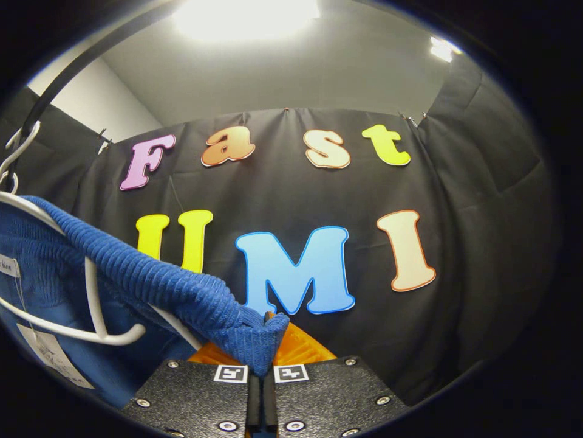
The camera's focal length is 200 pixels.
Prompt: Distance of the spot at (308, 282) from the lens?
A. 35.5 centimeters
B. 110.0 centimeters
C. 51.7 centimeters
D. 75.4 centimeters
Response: C

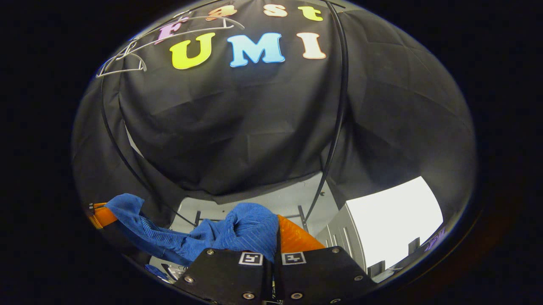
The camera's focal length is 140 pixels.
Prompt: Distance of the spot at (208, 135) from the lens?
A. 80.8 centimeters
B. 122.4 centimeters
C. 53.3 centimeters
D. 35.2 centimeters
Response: A

